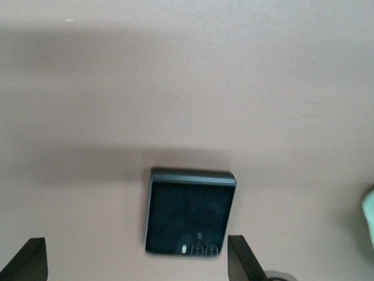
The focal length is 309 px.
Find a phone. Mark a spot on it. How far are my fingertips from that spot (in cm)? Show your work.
Where the fingertips would meet: pixel (137, 241), depth ≈ 16.4 cm
Phone: pixel (190, 212), depth ≈ 26.3 cm
Forward = object depth - fingertip depth = 26.3 - 16.4 = 9.9 cm
Right of the fingertips ≈ 3.9 cm
Down from the fingertips ≈ 1.1 cm
Distance = √(forward² + right² + down²) = √(9.9² + 3.9² + 1.1²) = 10.7 cm
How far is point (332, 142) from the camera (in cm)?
25.8
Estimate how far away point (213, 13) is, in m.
0.219
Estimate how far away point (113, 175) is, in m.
0.260
